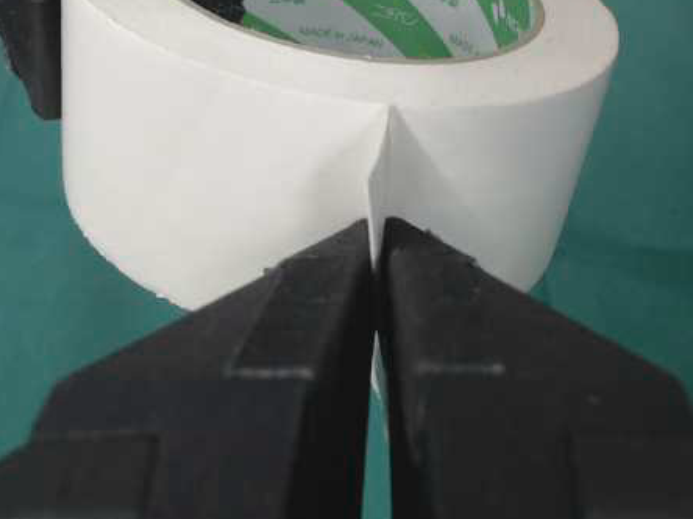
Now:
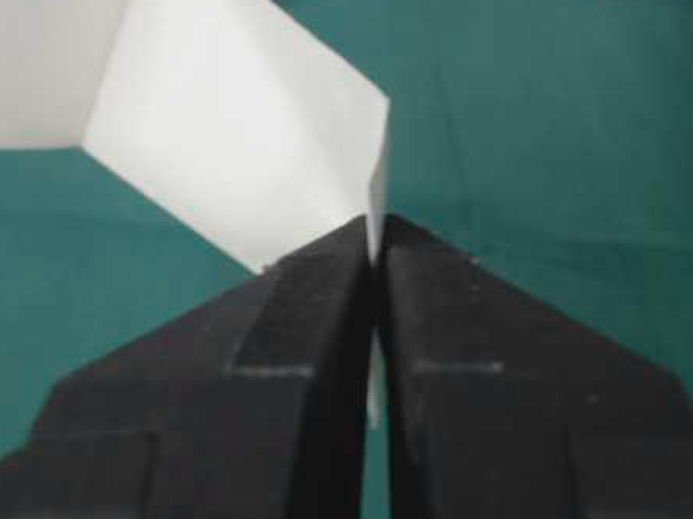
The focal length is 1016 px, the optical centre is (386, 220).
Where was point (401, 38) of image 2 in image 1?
hidden
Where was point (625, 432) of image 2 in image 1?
on the gripper
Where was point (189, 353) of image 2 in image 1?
on the gripper
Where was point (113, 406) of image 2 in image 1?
on the gripper
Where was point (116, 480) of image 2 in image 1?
on the gripper
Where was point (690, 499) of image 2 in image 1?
on the gripper
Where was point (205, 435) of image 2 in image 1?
on the gripper
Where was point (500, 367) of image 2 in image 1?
on the gripper
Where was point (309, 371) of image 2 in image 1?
on the gripper
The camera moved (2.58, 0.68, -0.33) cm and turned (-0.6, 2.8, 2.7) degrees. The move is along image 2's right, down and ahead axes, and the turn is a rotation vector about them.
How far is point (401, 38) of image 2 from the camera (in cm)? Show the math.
Same point in image 1: hidden, so can't triangulate
Depth ≈ 43.8 cm
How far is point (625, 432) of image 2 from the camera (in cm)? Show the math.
Same point in image 1: it moves with the camera, so can't triangulate
Depth ≈ 7.5 cm
